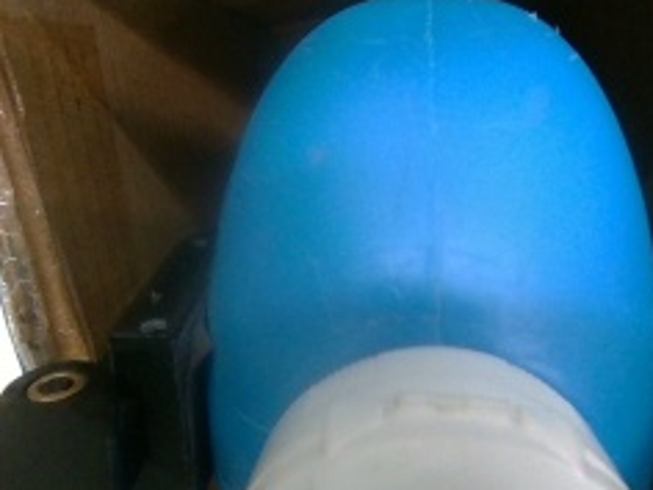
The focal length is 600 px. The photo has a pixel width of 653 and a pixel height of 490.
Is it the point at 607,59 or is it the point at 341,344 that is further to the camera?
the point at 607,59

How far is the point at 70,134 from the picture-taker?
0.083 meters

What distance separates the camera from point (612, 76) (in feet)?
0.436

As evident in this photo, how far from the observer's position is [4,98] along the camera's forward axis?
0.070 meters

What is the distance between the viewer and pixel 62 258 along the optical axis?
0.079 m

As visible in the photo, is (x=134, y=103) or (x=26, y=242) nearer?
(x=26, y=242)

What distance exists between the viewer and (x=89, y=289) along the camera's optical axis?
0.234 feet

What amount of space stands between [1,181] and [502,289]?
0.195 feet

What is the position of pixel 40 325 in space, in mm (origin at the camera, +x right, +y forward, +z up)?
(-36, 77, -10)

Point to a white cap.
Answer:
(444,466)

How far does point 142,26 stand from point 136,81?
11 mm

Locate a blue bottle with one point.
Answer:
(433, 217)

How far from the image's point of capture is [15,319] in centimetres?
7.5

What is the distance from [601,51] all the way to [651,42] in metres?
0.031

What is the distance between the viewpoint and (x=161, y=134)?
114mm

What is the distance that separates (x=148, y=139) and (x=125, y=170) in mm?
11

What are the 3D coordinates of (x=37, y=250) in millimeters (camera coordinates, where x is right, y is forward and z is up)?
(-35, 75, -1)

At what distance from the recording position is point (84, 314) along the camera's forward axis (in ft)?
0.226
